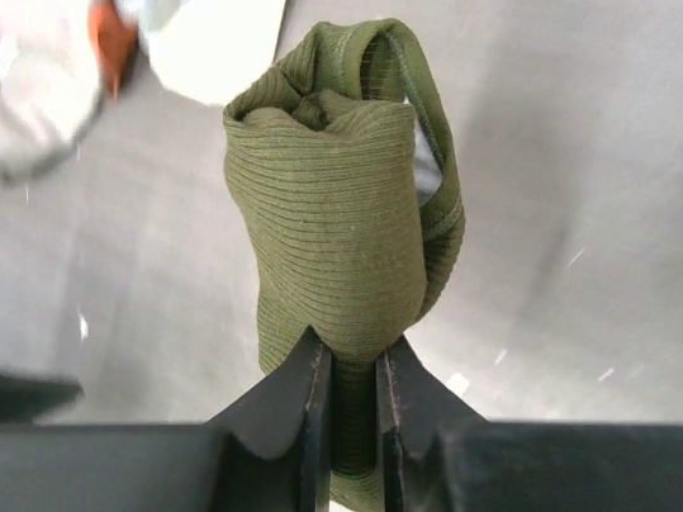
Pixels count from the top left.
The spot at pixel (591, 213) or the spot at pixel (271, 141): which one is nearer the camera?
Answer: spot at pixel (271, 141)
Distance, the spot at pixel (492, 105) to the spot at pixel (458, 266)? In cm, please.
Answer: 7.6
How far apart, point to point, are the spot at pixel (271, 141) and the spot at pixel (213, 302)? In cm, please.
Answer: 24.3
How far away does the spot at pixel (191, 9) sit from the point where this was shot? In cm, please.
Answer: 32.2
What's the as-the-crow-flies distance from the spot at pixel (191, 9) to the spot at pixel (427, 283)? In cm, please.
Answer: 26.7
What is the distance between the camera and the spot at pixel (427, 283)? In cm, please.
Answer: 12.6
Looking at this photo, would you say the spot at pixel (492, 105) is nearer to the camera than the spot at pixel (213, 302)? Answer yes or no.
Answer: Yes
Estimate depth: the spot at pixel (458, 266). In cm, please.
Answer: 25.7
